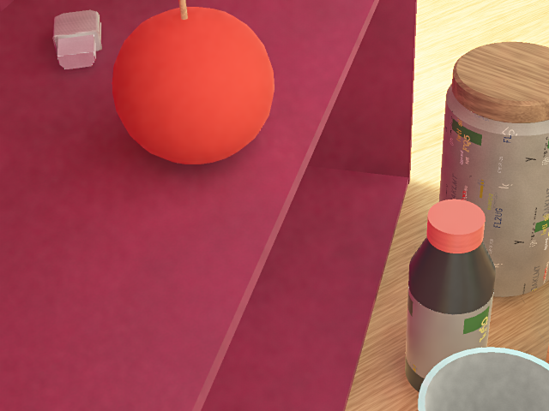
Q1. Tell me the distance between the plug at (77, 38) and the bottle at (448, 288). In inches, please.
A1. 9.1 inches.

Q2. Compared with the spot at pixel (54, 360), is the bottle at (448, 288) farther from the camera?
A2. Yes.

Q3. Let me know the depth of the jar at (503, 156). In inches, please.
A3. 20.4 inches.

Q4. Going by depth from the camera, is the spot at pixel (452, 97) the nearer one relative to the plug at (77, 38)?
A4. No.

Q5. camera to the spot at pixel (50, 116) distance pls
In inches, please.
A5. 15.1 inches.

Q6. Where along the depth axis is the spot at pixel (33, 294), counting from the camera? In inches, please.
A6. 11.6 inches.

